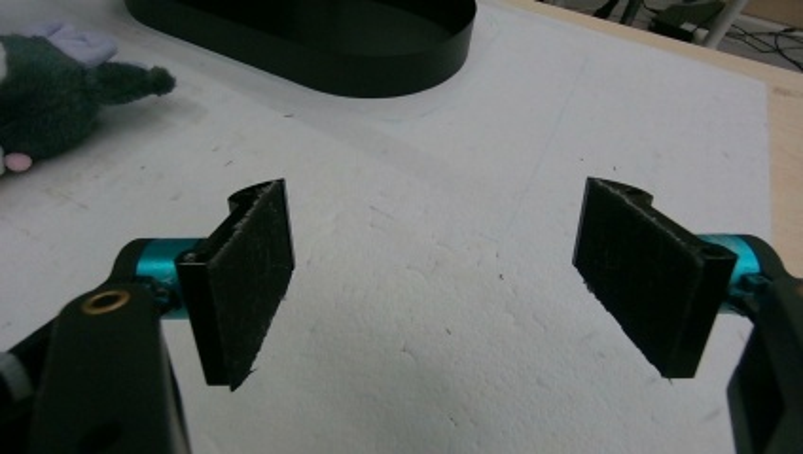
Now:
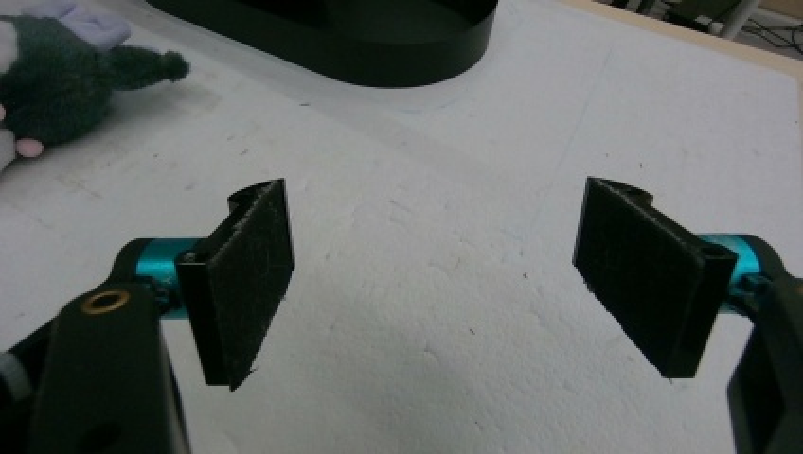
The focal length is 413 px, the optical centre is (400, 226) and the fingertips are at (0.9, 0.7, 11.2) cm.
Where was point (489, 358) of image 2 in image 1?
[465, 357]
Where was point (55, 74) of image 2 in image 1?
[43, 90]
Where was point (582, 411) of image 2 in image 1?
[554, 406]
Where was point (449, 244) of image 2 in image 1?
[427, 248]
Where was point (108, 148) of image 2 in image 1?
[96, 161]
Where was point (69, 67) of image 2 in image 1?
[56, 83]
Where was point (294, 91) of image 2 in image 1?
[279, 103]
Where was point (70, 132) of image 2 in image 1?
[58, 146]
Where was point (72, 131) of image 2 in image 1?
[60, 145]
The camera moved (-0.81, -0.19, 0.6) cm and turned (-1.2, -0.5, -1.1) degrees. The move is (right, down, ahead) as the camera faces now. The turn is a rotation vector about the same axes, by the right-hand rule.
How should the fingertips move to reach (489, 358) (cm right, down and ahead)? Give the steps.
Same point in image 1: (465, 357)
Lens distortion: small
Without the rotation = (465, 357) rotated by (1.2, 0.5, 1.1) degrees = (466, 349)
Parallax in x = 466 - 489 = -23 px
Pixels from centre = 466 - 400 = 66 px
Depth = (focal length · move right - pixels from centre · move ahead) / parallax = (413 · (-0.81) - 66 · 0.6) / (-23) = (-334.53 - 39.6) / (-23) = -374.13 / (-23) = 16.3 cm
Right of the camera = (x - centre x) · depth / focal length = (489 - 400) · 16.3 / 413 = 3.5 cm
Down from the camera = (y - centre y) · depth / focal length = (358 - 226) · 16.3 / 413 = 5.2 cm
From the fingertips = (right, down, depth) - fingertips = (3.5, 5.2, 16.3) - (0.9, 0.7, 11.2) = (2.6, 4.5, 5.1) cm
Between the fingers? no
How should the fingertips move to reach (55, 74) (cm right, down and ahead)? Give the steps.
Same point in image 1: (43, 90)
Lens distortion: small
Without the rotation = (43, 90) rotated by (1.2, 0.5, 1.1) degrees = (49, 75)
Parallax in x = 49 - 55 = -6 px, too small to triangulate
Depth ≈ 18.7 cm
Right of the camera ≈ -15.8 cm
Down from the camera ≈ -7.0 cm
From the fingertips = (right, down, depth) - fingertips = (-15.8, -7.0, 18.7) - (0.9, 0.7, 11.2) = (-16.7, -7.7, 7.5) cm
Between the fingers? no
